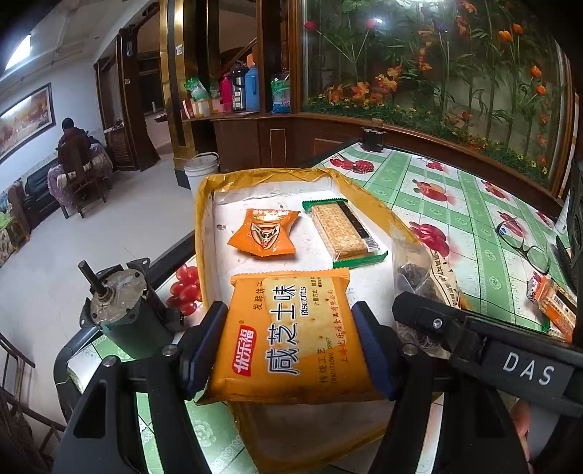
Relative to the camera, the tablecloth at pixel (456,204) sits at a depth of 32.9 cm.
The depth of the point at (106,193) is 231.2 cm.
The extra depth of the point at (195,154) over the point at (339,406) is 170.6 cm.
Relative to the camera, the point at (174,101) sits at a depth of 155.1 cm.
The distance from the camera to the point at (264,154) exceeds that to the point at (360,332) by 131.8 cm.
